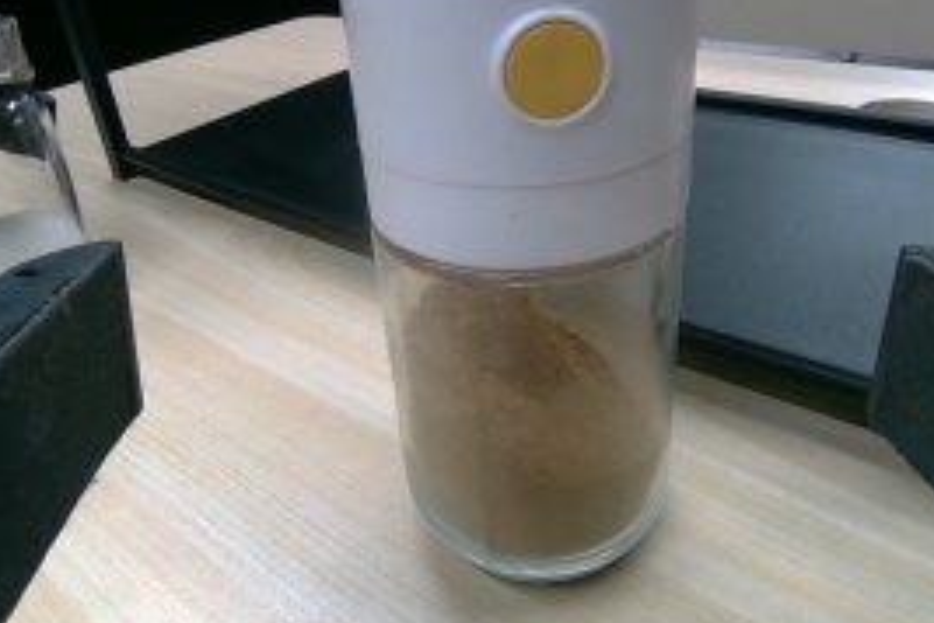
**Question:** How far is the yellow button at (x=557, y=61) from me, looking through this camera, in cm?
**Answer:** 11.7 cm, roughly.

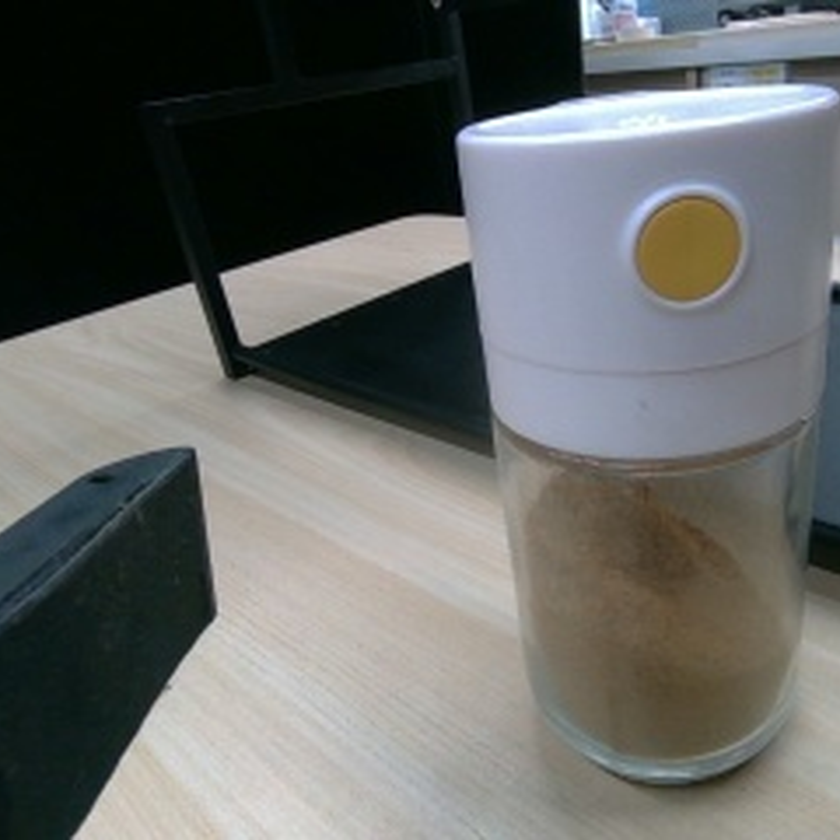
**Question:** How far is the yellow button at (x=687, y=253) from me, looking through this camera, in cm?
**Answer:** 11.2 cm, roughly.

